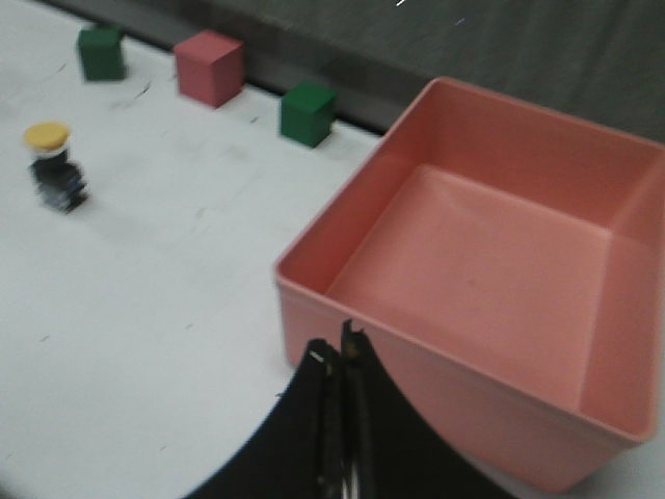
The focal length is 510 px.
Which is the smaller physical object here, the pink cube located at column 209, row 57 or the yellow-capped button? the yellow-capped button
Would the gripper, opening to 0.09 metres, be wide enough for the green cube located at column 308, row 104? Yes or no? yes
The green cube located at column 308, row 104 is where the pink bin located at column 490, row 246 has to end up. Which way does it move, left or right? left
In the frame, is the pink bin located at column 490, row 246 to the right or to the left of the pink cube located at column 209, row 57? right
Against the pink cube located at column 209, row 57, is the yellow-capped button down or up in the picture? down
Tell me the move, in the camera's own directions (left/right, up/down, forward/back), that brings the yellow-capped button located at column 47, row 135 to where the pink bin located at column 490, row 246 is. 0.407 metres to the right, 0.099 metres down, 0.049 metres forward
